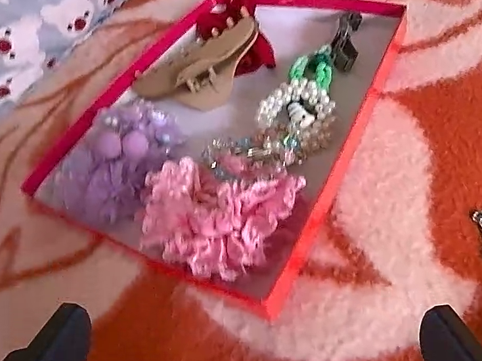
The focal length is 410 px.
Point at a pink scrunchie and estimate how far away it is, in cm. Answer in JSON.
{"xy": [209, 225], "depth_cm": 19.9}
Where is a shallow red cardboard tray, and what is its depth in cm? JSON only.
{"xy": [268, 304], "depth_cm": 18.1}
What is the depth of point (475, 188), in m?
0.226
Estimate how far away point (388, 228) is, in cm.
21.8
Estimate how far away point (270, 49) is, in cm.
33.0
